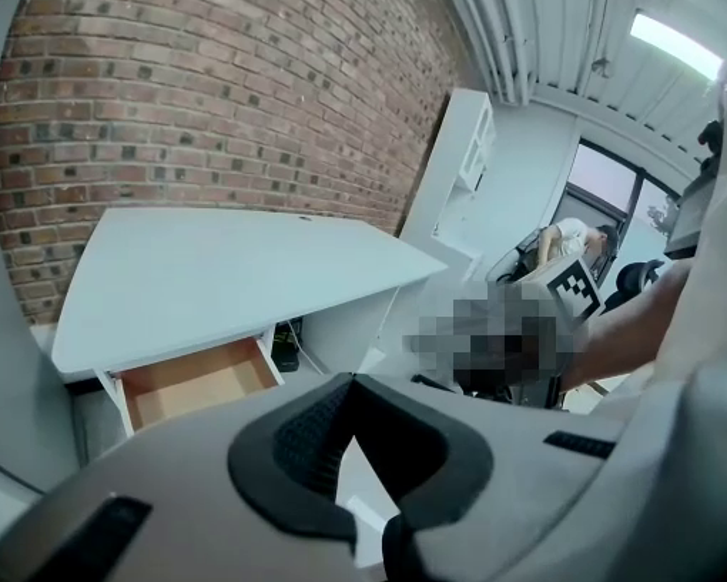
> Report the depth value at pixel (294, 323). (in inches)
It's 47.9 inches away.
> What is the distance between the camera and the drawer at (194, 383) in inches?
About 15.0 inches from the camera.
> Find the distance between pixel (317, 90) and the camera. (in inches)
Pixel (317, 90) sits about 25.7 inches away.
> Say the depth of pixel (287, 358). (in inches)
The camera is 42.3 inches from pixel (287, 358).
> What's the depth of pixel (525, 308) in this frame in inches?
Estimated at 7.4 inches.
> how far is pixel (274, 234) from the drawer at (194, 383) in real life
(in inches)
It's about 18.3 inches.
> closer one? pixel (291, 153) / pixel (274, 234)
Pixel (274, 234), I think.
